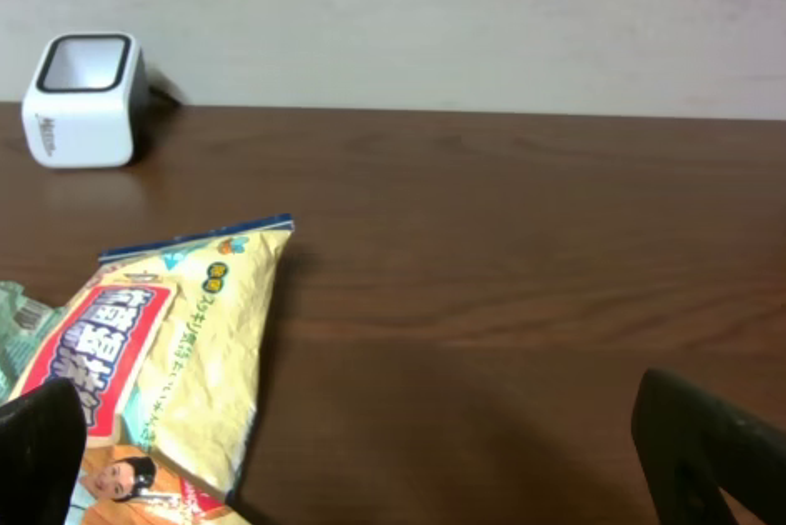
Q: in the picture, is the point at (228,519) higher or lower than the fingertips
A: lower
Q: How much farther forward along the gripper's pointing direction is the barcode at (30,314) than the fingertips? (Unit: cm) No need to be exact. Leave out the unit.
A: 18
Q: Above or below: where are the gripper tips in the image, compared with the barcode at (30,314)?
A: below
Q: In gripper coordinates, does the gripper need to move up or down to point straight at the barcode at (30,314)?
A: down
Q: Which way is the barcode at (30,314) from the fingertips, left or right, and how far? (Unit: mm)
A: 176 left
